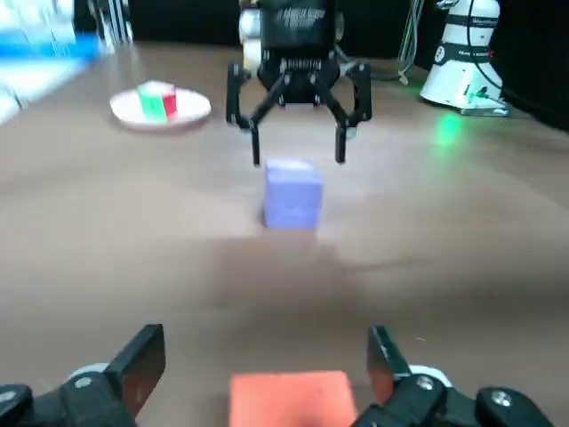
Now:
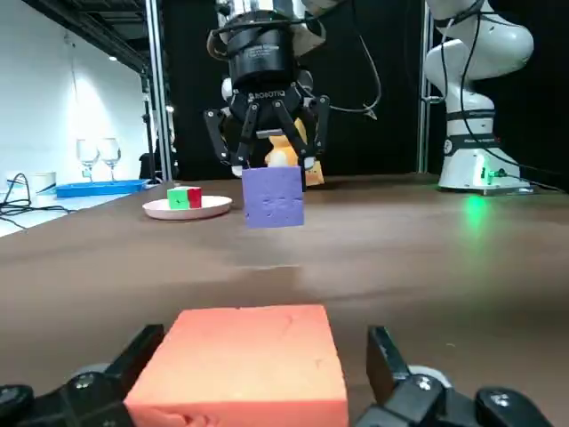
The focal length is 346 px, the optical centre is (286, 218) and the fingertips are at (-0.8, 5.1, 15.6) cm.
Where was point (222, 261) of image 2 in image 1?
[217, 209]
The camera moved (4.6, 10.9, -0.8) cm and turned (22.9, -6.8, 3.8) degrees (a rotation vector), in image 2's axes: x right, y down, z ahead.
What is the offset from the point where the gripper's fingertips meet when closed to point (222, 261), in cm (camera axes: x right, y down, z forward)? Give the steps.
Same point in image 1: (217, 209)
Lens distortion: small
Corrected for the turn = (217, 209) rotated by (-22.9, 6.8, -3.8) degrees = (260, 356)
Parallax in y = 356 - 261 = 95 px
Pixels from centre = 356 - 218 = 138 px
Depth = (focal length * move down - pixels from centre * move ahead) / parallax = (346 * 10.9 - 138 * (-0.8)) / 95 = (3771.4 - (-110.4)) / 95 = 3881.8 / 95 = 40.9 cm
Right of the camera = (x - centre x) * depth / focal length = (222 - 286) * 40.9 / 346 = -7.6 cm
Down from the camera = (y - centre y) * depth / focal length = (261 - 218) * 40.9 / 346 = 5.1 cm
Offset = (right, down, depth) - fingertips = (-7.6, 5.1, 40.9) - (-0.8, 5.1, 15.6) = (-6.8, 0.0, 25.3) cm
Between the fingers? no
